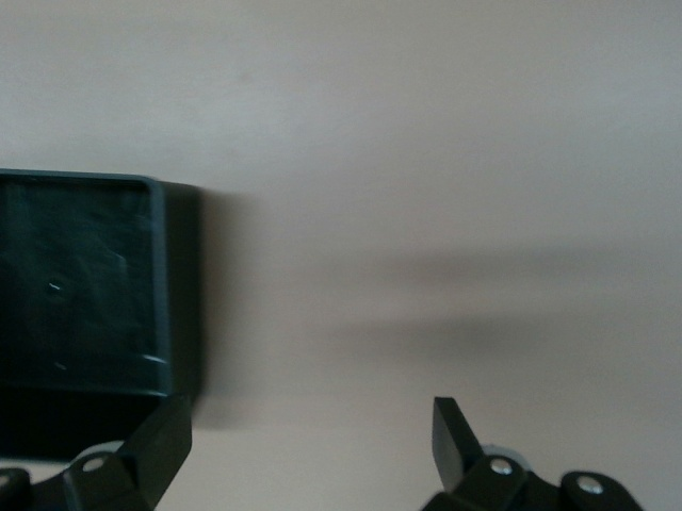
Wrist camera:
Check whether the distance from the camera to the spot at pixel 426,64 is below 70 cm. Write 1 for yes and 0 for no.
1
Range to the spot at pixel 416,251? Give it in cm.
The spot at pixel 416,251 sits about 39.4 cm away.
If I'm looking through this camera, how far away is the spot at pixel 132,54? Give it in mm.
Somewhere near 374 mm.
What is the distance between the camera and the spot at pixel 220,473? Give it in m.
Close to 0.444 m.
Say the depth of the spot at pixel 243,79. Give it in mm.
The spot at pixel 243,79 sits about 374 mm away.
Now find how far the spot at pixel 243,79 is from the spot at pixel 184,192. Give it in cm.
I'd say 11.7 cm.
